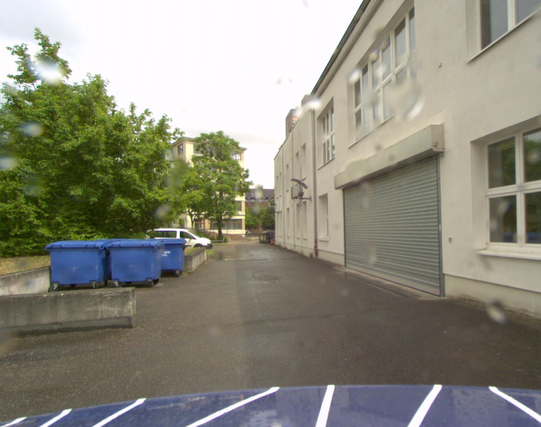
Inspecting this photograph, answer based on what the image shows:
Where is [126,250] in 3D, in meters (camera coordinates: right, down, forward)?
(-3.70, 1.01, 9.42)

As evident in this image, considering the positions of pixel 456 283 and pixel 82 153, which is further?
pixel 82 153

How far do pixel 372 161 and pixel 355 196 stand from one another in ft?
7.95

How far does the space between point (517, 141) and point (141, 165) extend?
44.6 feet

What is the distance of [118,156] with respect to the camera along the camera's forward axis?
1407 centimetres

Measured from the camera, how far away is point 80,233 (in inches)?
531

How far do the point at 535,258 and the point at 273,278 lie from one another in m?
8.35

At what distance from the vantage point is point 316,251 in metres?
16.8

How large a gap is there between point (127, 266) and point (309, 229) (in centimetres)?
1069

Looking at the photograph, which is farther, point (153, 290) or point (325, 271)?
point (325, 271)

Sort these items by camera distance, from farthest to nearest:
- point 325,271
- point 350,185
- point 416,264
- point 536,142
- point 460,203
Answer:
point 325,271, point 350,185, point 416,264, point 460,203, point 536,142

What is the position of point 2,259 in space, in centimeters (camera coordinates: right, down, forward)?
(-882, 162, 1274)

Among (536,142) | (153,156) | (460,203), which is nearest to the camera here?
(536,142)

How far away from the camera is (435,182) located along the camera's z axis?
6.37m

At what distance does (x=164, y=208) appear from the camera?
15.5 m

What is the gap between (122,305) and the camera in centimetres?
504

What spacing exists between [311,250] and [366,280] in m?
7.92

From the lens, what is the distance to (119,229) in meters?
14.9

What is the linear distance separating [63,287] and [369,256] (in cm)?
855

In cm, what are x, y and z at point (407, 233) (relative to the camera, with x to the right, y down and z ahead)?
(361, 52, 767)

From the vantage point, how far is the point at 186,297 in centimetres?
867

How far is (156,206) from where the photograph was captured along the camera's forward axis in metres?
15.2

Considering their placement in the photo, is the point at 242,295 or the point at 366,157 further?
the point at 366,157
